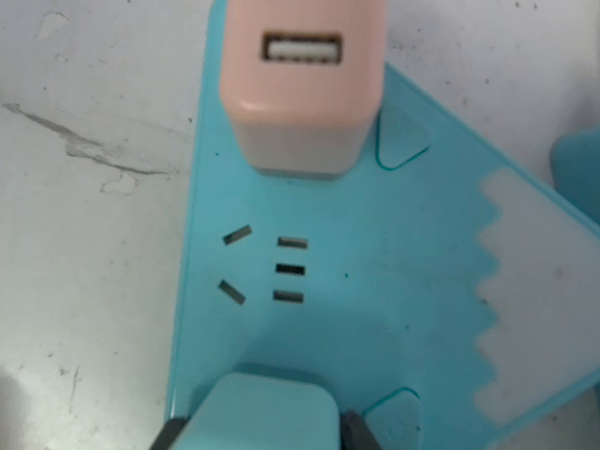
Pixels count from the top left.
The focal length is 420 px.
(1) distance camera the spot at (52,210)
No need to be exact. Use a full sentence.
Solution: The range from the camera to the spot at (52,210) is 13 cm.
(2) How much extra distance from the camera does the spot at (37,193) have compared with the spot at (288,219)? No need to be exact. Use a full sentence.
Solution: The difference in camera distance, the spot at (37,193) minus the spot at (288,219), is 2 cm.
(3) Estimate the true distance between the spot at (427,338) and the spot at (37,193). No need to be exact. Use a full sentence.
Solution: In the real scene, the spot at (427,338) and the spot at (37,193) are separated by 12 cm, point to point.
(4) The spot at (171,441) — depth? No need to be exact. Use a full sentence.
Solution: The spot at (171,441) lies at roughly 8 cm from the camera.
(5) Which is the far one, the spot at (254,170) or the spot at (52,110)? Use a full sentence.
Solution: Seen from the camera, of the spot at (254,170) and the spot at (52,110) the further one is the spot at (52,110).
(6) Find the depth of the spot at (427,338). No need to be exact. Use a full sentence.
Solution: From the lens, the spot at (427,338) is about 10 cm away.
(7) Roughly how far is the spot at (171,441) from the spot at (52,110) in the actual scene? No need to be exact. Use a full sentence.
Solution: From the spot at (171,441) to the spot at (52,110) it is 10 cm.
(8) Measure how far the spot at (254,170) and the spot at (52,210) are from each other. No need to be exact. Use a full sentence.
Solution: A string stretched from the spot at (254,170) to the spot at (52,210) would measure 7 cm.
